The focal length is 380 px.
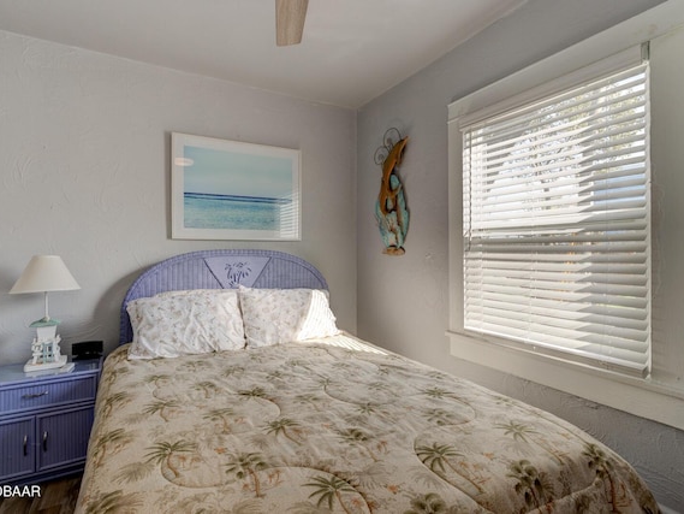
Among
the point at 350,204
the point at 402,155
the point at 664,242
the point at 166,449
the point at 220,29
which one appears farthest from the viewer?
the point at 350,204

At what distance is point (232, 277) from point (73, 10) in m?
1.79

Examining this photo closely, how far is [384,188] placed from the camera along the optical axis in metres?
2.97

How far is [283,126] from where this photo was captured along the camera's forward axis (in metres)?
3.09

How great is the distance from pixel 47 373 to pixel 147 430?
1265 mm

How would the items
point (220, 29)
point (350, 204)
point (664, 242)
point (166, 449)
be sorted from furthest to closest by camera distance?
1. point (350, 204)
2. point (220, 29)
3. point (664, 242)
4. point (166, 449)

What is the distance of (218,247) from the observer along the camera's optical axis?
2.83m

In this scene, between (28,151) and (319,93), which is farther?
(319,93)

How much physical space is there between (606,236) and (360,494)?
4.74 ft

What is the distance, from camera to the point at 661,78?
1482 millimetres

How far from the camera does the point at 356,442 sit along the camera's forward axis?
1166 millimetres

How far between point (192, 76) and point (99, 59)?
1.91 feet

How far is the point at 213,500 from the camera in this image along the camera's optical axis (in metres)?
0.87

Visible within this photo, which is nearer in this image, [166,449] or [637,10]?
[166,449]

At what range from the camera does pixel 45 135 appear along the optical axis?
229cm

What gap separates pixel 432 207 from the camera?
261cm

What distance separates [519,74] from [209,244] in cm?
223

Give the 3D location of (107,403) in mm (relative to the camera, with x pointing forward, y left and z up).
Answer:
(1479, 928, -580)

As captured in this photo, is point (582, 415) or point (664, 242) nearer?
point (664, 242)

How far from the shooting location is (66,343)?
235cm

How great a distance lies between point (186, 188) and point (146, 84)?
0.74 meters

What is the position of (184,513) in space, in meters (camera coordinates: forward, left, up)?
(0.83, 0.35, -0.56)

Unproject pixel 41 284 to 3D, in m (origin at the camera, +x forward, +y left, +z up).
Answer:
(2.01, 1.63, -0.15)
